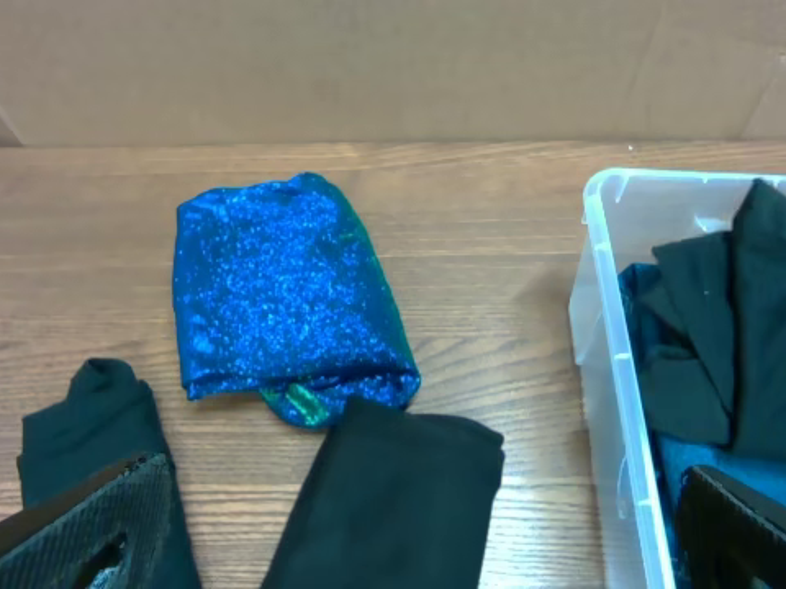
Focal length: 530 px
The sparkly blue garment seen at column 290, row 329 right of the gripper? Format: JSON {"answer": false}
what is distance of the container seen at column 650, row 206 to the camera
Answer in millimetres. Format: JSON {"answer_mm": 393}
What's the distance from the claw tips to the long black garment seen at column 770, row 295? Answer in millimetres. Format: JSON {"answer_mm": 333}
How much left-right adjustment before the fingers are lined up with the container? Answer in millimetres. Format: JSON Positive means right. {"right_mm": 170}
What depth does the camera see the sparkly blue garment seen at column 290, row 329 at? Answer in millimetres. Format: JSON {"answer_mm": 398}
